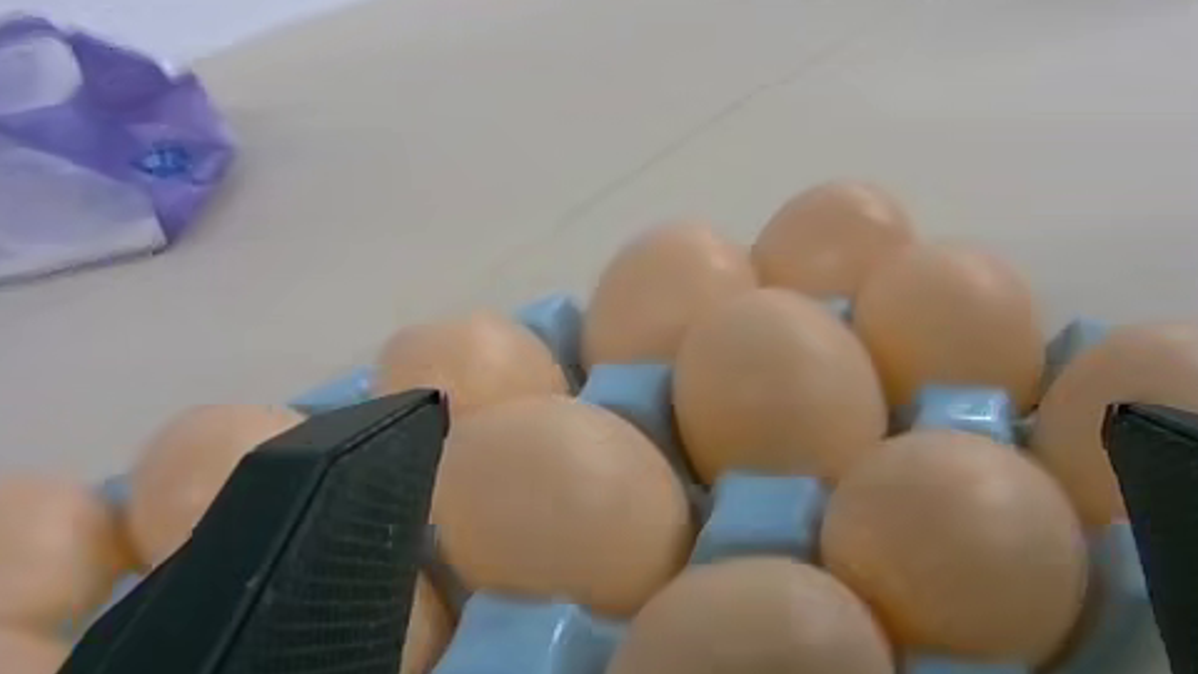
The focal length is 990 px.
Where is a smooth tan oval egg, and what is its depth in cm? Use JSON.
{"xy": [947, 527], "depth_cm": 14.8}
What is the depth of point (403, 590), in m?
0.090
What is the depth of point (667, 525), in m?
0.163
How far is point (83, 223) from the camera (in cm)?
38.6
